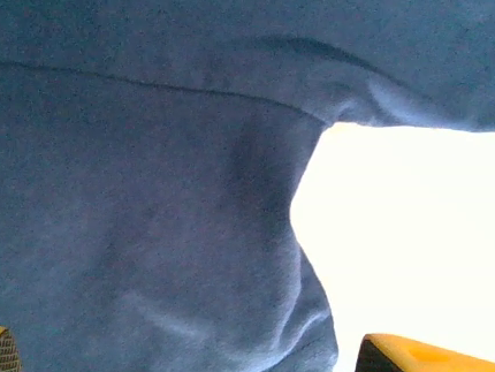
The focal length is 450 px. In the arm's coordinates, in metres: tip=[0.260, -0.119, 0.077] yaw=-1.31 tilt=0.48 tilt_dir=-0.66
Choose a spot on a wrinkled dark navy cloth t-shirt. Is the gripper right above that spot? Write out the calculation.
Wrinkled dark navy cloth t-shirt: at (78, 103)
Going straight down, the gripper lands at: (112, 260)
Offset right in the image: about -0.010 m
Offset up in the image: about 0.052 m
Image right, in the arm's axes = (cos(yaw), sin(yaw)) = (cos(-1.31), sin(-1.31)) = (0.258, -0.966)
Image up, in the arm's axes = (-sin(yaw), cos(yaw)) = (0.966, 0.258)
Move = offset right * image right + offset up * image up = -0.010 * (0.258, -0.966) + 0.052 * (0.966, 0.258) = (0.048, 0.023) m
Target = tip + move = (0.260, -0.119) + (0.048, 0.023) = (0.308, -0.096) m
Length of the move = sqrt(0.048^2 + 0.023^2) = 0.053 m
Lined up (within 0.02 m)? 0.053 >= 0.02, so no
